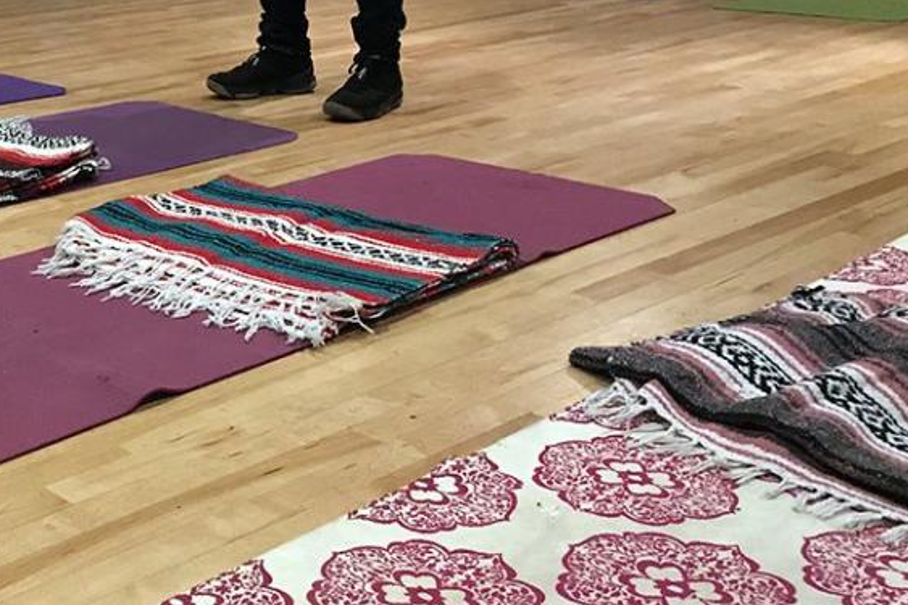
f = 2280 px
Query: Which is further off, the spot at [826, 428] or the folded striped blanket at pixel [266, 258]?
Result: The folded striped blanket at pixel [266, 258] lies farther out.
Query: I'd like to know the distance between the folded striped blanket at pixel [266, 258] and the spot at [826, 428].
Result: ~1.08 meters
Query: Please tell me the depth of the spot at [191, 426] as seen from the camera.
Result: 3.48 meters from the camera.
